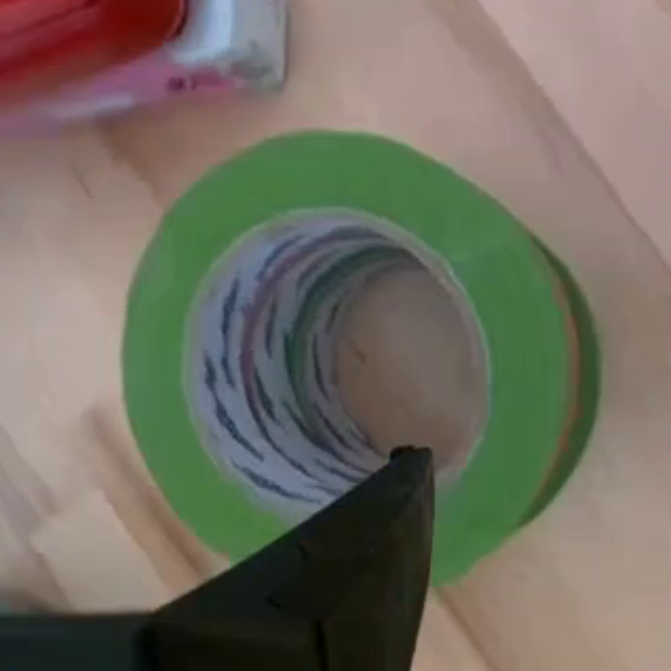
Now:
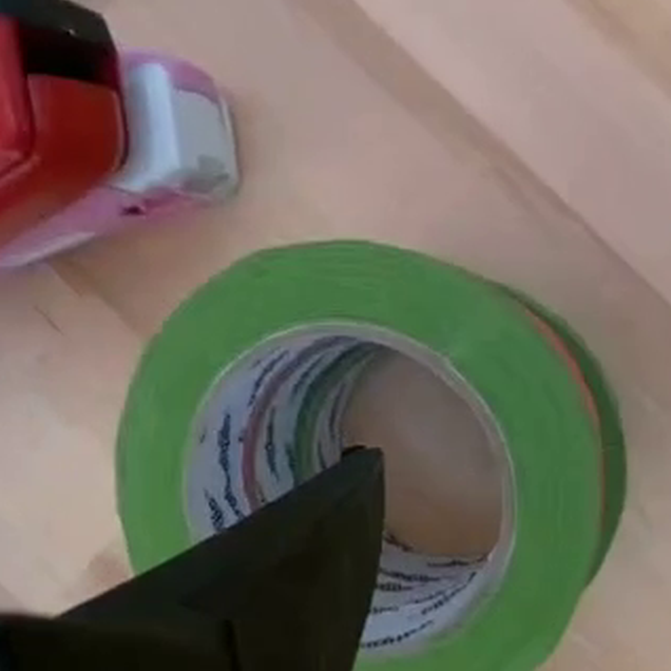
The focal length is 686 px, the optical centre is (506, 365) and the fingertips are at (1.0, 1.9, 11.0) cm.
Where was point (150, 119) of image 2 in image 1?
out of view
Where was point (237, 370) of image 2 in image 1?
[252, 241]
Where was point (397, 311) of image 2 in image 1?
[412, 211]
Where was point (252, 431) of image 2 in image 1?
[255, 306]
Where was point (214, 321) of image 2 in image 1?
[236, 192]
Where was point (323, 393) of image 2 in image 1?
[329, 288]
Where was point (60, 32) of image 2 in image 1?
out of view
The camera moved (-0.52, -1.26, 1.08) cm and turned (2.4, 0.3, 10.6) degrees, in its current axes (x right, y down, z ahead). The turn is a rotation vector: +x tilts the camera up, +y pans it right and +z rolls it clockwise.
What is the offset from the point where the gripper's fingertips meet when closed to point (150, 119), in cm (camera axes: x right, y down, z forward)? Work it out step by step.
In image 1: out of view, so can't triangulate
Depth by eye ≈ 19.4 cm
Right of the camera ≈ -10.2 cm
Down from the camera ≈ -7.1 cm
Offset = (right, down, depth) - fingertips = (-10.2, -7.1, 19.4) - (1.0, 1.9, 11.0) = (-11.2, -9.0, 8.4) cm
Would the fingertips close on that exact spot? no
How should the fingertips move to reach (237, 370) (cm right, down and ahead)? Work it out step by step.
In image 1: (252, 241)
Lens distortion: small
With the camera's turn undone = (252, 241) rotated by (-2.4, -0.3, -10.6) degrees = (233, 319)
Parallax in y = 319 - 370 = -51 px
Pixels from centre = 319 - 365 = -46 px
Depth = (focal length · move down - pixels from centre · move ahead) / parallax = (686 · (-1.26) - (-46) · 1.08) / (-51) = (-864.36 - (-49.68)) / (-51) = -814.68 / (-51) = 16.0 cm
Right of the camera = (x - centre x) · depth / focal length = (237 - 506) · 16.0 / 686 = -6.3 cm
Down from the camera = (y - centre y) · depth / focal length = (370 - 365) · 16.0 / 686 = 0.1 cm
Offset = (right, down, depth) - fingertips = (-6.3, 0.1, 16.0) - (1.0, 1.9, 11.0) = (-7.3, -1.8, 5.0) cm
Would the fingertips close on that exact spot? no
